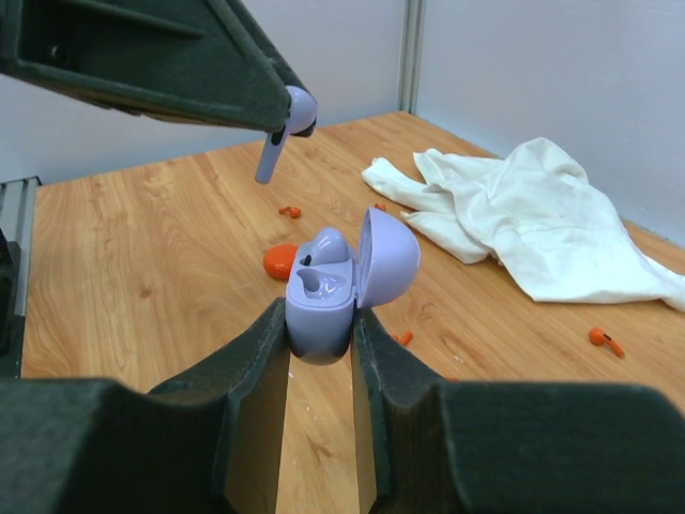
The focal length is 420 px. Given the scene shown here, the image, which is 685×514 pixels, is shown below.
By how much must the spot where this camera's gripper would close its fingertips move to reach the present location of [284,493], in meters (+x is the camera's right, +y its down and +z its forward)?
(-0.032, 0.146, 0.137)

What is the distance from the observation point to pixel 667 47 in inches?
19.17

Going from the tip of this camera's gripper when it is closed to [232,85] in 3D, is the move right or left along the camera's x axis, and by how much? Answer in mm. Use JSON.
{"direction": "left", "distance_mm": 25}

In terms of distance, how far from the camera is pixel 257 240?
1.738 feet

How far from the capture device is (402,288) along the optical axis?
120 millimetres

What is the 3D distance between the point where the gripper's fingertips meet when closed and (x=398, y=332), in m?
0.269

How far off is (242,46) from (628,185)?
2.052ft

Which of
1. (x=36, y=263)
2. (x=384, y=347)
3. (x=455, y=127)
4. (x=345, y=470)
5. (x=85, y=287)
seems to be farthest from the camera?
(x=455, y=127)

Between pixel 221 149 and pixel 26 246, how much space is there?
0.350 m

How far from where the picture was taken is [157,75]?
0.125m

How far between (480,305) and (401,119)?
0.559 m

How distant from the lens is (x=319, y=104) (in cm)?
84.7

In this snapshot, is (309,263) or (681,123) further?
(681,123)

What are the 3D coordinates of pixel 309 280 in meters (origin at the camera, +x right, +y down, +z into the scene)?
(-0.009, 0.008, 0.134)

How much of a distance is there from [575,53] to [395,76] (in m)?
0.393

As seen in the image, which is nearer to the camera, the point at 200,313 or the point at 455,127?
the point at 200,313

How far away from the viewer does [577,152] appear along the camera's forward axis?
0.625 m

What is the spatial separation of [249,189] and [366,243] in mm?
535

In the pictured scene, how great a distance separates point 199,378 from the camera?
0.078 meters

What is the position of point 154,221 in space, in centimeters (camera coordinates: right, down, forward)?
(-25.3, -4.5, 56.7)

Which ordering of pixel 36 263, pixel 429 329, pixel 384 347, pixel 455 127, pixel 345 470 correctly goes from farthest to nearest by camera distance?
pixel 455 127 → pixel 36 263 → pixel 429 329 → pixel 345 470 → pixel 384 347

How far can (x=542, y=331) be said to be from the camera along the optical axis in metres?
0.402

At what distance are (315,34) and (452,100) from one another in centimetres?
29.2

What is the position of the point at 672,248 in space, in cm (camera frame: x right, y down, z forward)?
(41.1, -0.7, 50.7)

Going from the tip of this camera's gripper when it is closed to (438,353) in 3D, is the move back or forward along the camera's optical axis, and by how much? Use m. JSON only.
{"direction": "forward", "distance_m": 0.234}

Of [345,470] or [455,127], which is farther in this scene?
[455,127]

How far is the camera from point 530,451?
0.031 m
